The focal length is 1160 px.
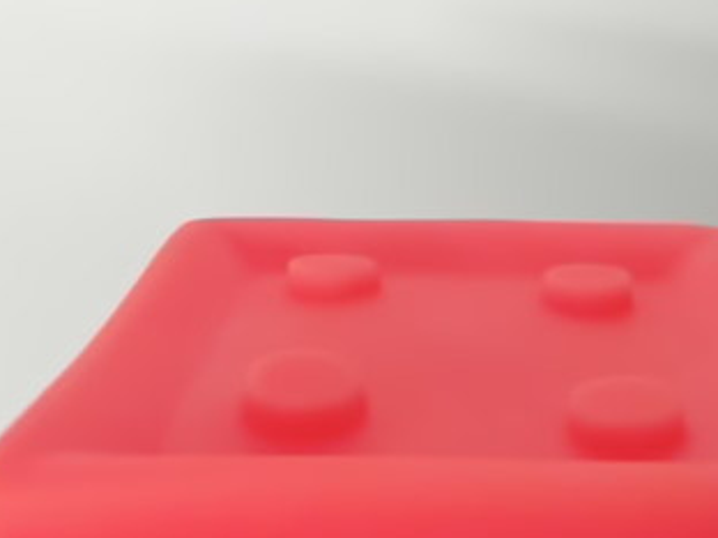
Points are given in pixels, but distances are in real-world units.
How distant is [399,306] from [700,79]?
0.638 feet

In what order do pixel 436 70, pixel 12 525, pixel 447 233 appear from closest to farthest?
pixel 12 525, pixel 447 233, pixel 436 70

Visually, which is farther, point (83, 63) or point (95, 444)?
point (83, 63)

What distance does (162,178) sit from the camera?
283 mm

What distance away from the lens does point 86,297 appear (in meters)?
0.293

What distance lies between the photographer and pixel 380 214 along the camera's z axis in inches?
11.05

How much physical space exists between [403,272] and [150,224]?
196mm

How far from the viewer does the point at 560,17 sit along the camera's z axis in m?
0.263

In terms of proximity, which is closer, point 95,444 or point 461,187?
point 95,444

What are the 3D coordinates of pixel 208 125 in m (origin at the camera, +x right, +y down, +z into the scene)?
(-0.035, -0.034, 0.278)

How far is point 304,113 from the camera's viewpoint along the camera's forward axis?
27.5 cm

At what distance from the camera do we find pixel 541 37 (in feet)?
0.869

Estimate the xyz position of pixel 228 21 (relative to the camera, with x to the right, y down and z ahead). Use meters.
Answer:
(-0.030, -0.057, 0.270)

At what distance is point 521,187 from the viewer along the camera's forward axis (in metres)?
0.276

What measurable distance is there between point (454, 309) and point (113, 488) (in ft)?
0.106

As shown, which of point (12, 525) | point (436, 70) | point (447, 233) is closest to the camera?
point (12, 525)

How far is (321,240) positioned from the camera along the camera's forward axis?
0.102m

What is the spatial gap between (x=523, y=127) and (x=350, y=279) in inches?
7.30

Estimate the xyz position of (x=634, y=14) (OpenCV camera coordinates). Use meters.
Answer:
(0.063, -0.058, 0.261)

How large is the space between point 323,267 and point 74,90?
19.9 cm

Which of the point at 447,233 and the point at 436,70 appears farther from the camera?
the point at 436,70

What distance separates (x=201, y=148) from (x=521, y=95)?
0.077 meters

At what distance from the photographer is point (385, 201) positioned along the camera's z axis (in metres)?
0.279
